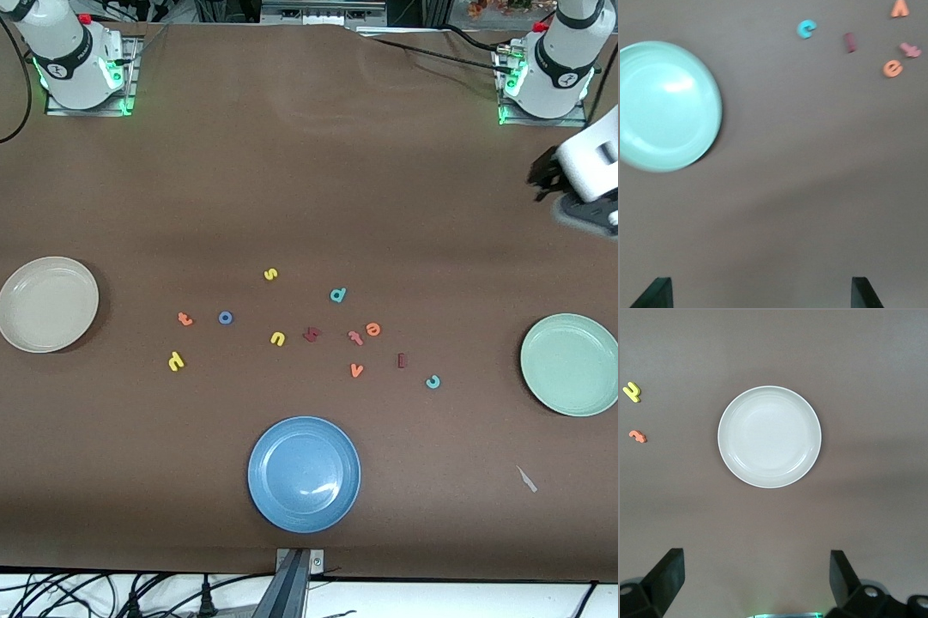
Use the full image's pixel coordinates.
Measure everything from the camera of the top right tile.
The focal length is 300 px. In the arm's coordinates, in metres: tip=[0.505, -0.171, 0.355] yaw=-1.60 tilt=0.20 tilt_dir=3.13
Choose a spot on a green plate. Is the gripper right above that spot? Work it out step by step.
Green plate: pixel (655, 105)
Spot straight below the gripper: (774, 144)
Gap right in the image ~ -0.190 m
Gap up in the image ~ 0.070 m
Image right, in the arm's axes = (cos(yaw), sin(yaw)) = (cos(-1.60), sin(-1.60)) = (-0.029, -1.000)
Image up, in the arm's axes = (-sin(yaw), cos(yaw)) = (1.000, -0.029)
Move = gap right * image right + gap up * image up = -0.190 * (-0.029, -1.000) + 0.070 * (1.000, -0.029) = (0.076, 0.188) m
Target = tip + move = (0.505, -0.171) + (0.076, 0.188) = (0.581, 0.017) m
Length of the move = sqrt(0.076**2 + 0.188**2) = 0.203 m
Lined up (within 0.02 m)? 0.203 >= 0.02, so no
